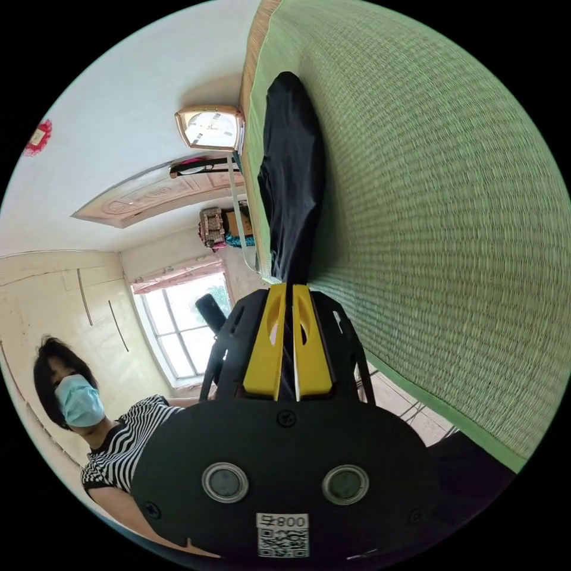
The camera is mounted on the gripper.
[request] Measure the straight-line distance from the spot at pixel (146, 242) to the spot at pixel (401, 260).
1. 94cm
2. 156cm
3. 257cm
4. 424cm
[reply] 4. 424cm
[request] From the camera, how far is the spot at pixel (401, 260)?
1. 12cm
2. 8cm
[reply] 1. 12cm
[request] Please tell me whether the spot at pixel (146, 242) or the spot at pixel (388, 286) is farther from the camera.
1. the spot at pixel (388, 286)
2. the spot at pixel (146, 242)
[reply] 2. the spot at pixel (146, 242)
[request] What's the z-distance of the spot at pixel (417, 230) from the camera?
1. 7cm
2. 10cm
[reply] 2. 10cm
[request] How much distance separates the camera from the spot at pixel (207, 218)?
1. 704cm
2. 409cm
3. 1213cm
4. 237cm
[reply] 4. 237cm
[request] Say the depth of the spot at pixel (327, 203).
1. 23cm
2. 7cm
3. 12cm
[reply] 1. 23cm
[request] Work out how far the spot at pixel (145, 211) is from the camera's viewpoint.
1. 326cm
2. 180cm
[reply] 2. 180cm
[request] I want to know how far the spot at pixel (417, 230) is from the spot at pixel (327, 203).
1. 42cm
2. 15cm
3. 9cm
4. 26cm
[reply] 2. 15cm
